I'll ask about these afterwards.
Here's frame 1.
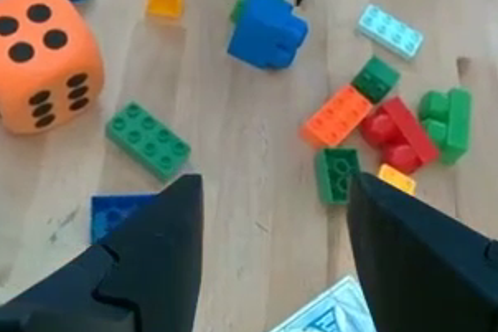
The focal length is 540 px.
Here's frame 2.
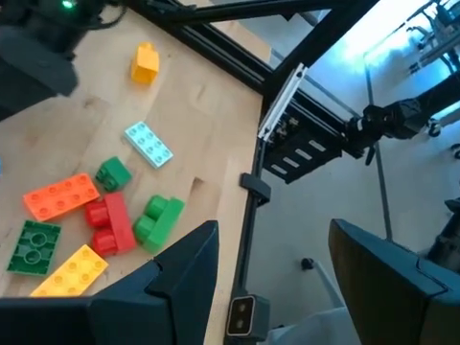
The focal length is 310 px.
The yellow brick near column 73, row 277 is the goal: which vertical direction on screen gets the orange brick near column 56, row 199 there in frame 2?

Down.

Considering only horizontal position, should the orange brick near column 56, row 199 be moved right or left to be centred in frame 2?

Right.

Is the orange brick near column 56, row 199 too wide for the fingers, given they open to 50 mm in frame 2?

No.

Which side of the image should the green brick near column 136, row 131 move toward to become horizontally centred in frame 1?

Right.

